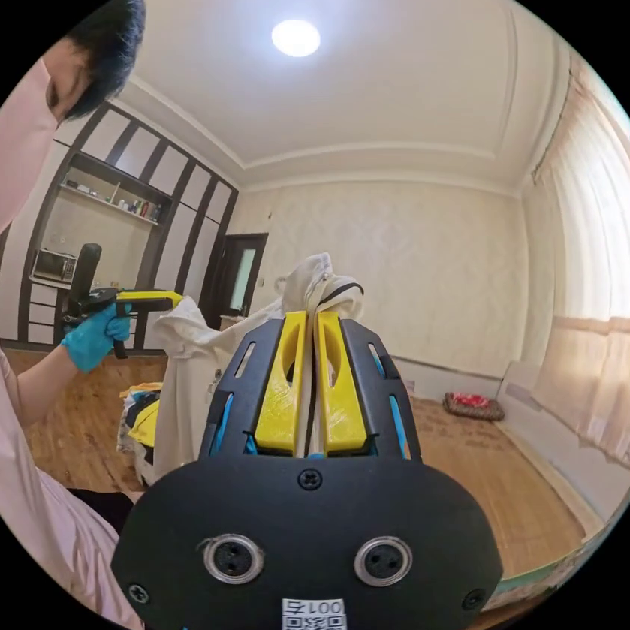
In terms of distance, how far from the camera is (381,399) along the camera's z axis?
70mm

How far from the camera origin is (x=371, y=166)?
2480 mm

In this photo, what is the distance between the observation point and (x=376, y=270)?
2511 mm

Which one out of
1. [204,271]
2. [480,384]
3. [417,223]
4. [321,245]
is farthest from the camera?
[204,271]

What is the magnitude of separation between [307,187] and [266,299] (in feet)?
6.234

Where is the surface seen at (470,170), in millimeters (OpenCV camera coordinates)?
(2010, -1831, 1870)

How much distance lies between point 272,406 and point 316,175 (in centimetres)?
363.6

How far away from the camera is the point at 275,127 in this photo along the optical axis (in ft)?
6.963

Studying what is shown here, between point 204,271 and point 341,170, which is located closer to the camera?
point 341,170

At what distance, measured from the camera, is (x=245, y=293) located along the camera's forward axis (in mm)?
3314

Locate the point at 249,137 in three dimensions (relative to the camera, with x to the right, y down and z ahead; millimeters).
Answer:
(-935, -2603, 2351)

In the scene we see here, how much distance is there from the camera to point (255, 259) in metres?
3.293

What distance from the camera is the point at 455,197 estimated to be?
2143 mm

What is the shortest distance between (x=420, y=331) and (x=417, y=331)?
35 millimetres

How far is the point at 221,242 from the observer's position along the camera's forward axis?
3579 mm

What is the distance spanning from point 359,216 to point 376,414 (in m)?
2.972

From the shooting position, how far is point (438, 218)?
2229 mm

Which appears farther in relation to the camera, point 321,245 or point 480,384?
point 321,245

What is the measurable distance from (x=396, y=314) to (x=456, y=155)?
84.48 inches

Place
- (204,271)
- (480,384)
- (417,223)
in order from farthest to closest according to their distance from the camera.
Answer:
(204,271)
(417,223)
(480,384)

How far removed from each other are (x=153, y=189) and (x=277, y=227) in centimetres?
207.5

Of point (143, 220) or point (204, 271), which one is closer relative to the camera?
point (143, 220)

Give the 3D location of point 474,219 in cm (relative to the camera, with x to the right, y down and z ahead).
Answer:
(200.9, -118.1, 204.6)
